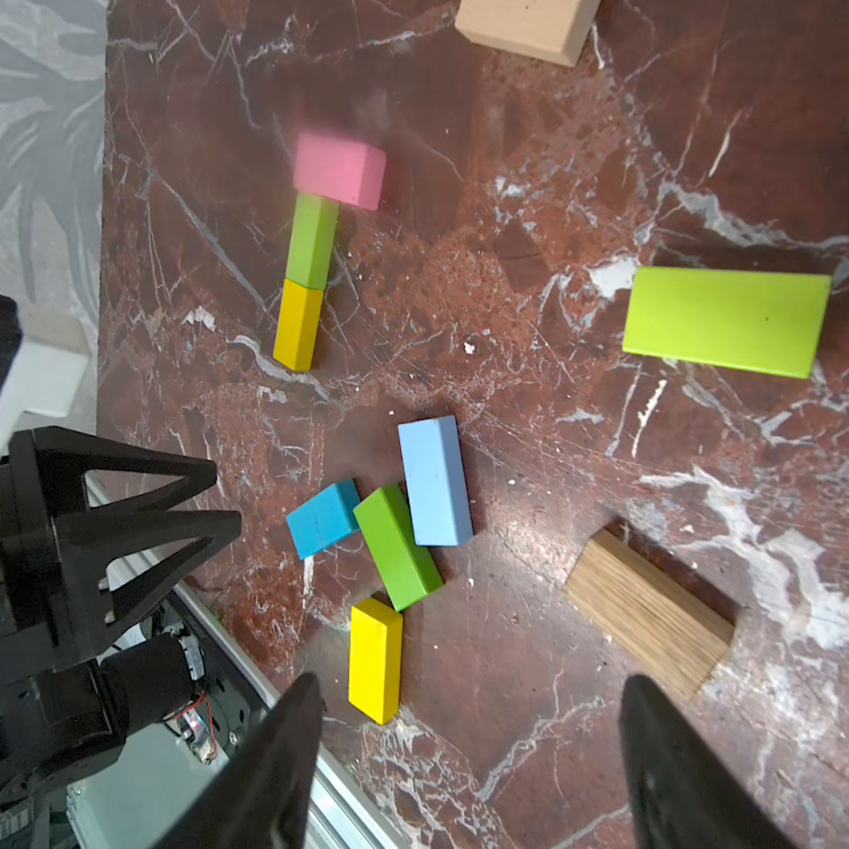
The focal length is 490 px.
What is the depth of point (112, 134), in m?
0.47
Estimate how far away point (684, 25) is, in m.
0.18
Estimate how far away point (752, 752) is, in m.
0.19
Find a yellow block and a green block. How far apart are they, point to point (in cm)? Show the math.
Yellow block: at (299, 326), depth: about 30.8 cm
Green block: at (312, 240), depth: about 29.3 cm
Difference in the image plane: about 4.7 cm
Depth difference = 30.8 - 29.3 = 1.5 cm
Straight-line distance = sqrt(difference in the image plane^2 + depth difference^2) = sqrt(4.7^2 + 1.5^2) = 4.9 cm
